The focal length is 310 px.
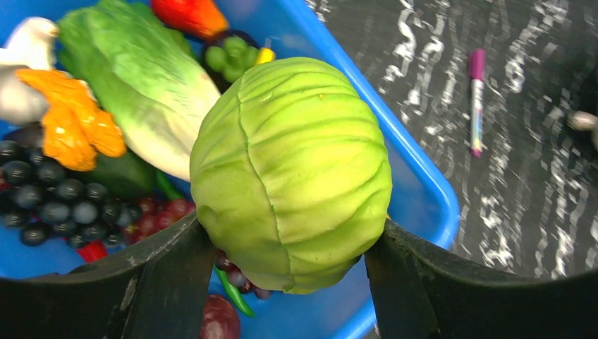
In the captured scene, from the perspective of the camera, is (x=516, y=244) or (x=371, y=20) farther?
(x=516, y=244)

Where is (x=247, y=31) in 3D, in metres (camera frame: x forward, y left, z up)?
(0.304, 0.046, 0.141)

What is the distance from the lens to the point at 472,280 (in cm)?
6.0

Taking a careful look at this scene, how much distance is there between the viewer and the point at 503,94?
41.3 cm

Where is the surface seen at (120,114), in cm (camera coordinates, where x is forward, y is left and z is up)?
(24.8, 14.2, 4.8)

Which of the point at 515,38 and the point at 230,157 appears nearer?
the point at 230,157

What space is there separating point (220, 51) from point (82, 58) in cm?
11.0

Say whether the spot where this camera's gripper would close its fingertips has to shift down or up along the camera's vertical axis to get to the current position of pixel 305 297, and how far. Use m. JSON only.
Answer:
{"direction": "down", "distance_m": 0.109}

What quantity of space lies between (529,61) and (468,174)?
184mm

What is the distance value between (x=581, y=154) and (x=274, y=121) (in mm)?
546

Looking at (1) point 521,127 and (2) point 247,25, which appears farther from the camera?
(1) point 521,127

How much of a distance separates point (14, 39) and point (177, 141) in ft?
0.46

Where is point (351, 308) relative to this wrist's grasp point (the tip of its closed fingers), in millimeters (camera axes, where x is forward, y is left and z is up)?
(108, -51, -97)

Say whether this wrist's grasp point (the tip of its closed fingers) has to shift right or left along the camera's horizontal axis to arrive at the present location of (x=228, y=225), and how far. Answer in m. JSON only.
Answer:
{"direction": "left", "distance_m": 0.019}

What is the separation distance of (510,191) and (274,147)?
0.45 m

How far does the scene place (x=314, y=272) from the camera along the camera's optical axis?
101mm

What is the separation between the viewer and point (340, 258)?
0.327 ft

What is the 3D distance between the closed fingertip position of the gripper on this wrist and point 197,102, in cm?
15.5

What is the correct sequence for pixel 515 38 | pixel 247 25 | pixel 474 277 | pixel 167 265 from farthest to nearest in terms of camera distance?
pixel 515 38 → pixel 247 25 → pixel 167 265 → pixel 474 277

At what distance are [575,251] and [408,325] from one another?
519 mm

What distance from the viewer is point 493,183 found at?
412 millimetres

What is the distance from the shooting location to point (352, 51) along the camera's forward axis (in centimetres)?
37.4

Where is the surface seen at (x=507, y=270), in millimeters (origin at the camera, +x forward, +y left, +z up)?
(416, -296, -136)

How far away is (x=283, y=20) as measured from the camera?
25.1 cm

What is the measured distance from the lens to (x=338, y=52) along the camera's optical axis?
23.9 centimetres

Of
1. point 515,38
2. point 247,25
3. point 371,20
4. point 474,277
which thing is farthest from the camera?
point 515,38

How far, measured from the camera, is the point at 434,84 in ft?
1.29
